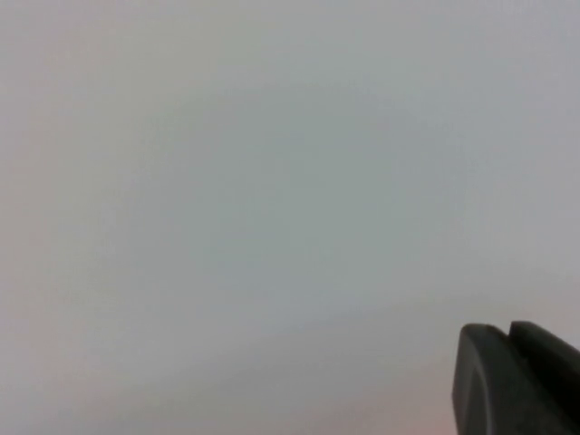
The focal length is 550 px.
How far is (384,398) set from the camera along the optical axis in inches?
15.05

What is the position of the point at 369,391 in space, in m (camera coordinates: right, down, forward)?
(0.057, 0.115, 0.378)

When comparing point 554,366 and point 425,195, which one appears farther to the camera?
point 425,195

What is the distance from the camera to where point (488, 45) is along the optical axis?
0.326 meters

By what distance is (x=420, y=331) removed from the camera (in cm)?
37.1

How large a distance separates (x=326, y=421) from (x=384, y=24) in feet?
0.854

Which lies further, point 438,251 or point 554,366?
point 438,251

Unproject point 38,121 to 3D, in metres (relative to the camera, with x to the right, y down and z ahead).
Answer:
(-0.136, -0.056, 0.303)

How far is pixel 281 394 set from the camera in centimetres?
37.0

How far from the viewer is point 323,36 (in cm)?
31.2

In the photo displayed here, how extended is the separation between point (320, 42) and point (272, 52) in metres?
0.028

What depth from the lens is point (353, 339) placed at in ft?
1.194

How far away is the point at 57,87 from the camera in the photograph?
300 mm

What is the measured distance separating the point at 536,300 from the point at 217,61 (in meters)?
0.269

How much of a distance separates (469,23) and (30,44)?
0.804 ft

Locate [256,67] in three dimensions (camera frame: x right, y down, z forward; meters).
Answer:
(-0.017, -0.089, 0.311)

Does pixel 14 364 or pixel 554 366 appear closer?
pixel 554 366

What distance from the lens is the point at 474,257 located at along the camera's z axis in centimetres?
36.0

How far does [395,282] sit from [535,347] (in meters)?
0.258

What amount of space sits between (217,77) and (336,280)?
145 mm

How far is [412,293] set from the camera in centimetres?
35.9
